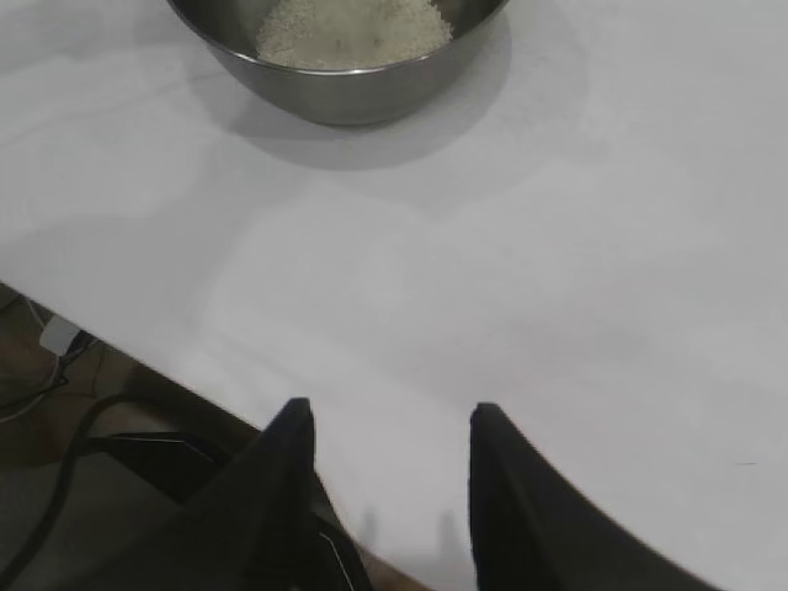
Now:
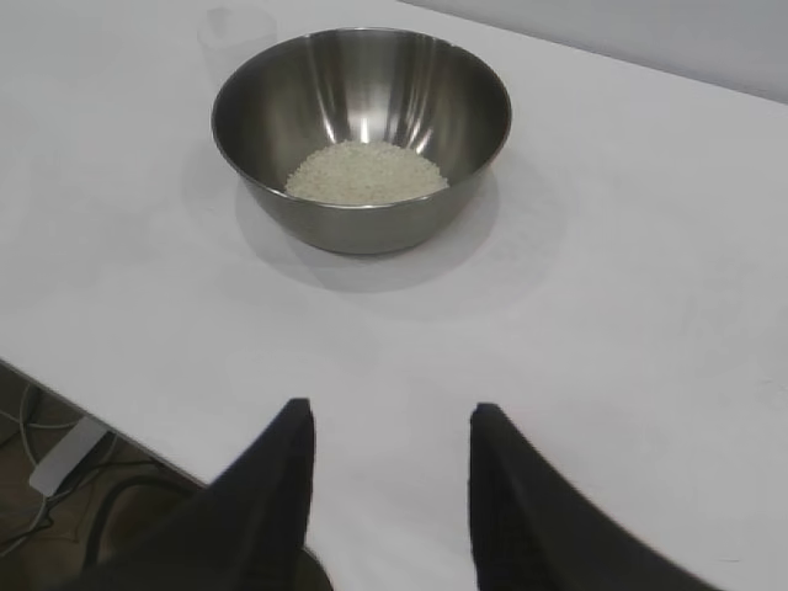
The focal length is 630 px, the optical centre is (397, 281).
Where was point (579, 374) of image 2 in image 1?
[597, 261]
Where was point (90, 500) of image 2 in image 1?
[100, 360]
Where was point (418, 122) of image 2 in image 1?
out of view
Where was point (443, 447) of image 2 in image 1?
[446, 348]
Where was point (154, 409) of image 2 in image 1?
[128, 312]
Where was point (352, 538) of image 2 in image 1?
[350, 447]
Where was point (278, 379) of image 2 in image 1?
[263, 276]
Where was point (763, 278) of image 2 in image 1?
out of view
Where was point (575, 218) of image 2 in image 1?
[602, 69]
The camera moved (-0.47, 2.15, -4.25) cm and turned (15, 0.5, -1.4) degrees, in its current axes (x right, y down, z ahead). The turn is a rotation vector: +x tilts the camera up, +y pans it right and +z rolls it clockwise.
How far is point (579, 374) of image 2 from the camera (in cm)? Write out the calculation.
Same point in image 1: (597, 261)
Lens distortion: small
With the camera's turn undone = (597, 261) rotated by (-15, -0.5, 1.4) degrees = (595, 433)
Parallax in y = 433 - 374 = 59 px
Pixels from centre = 433 - 281 = 152 px
Depth = (focal length * move down - pixels from centre * move ahead) / parallax = (630 * 2.15 - 152 * (-4.25)) / 59 = (1354.5 - (-646)) / 59 = 2000.5 / 59 = 33.9 cm
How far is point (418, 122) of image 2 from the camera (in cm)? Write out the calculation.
Same point in image 1: out of view, so can't triangulate
Estimated depth: about 43.3 cm
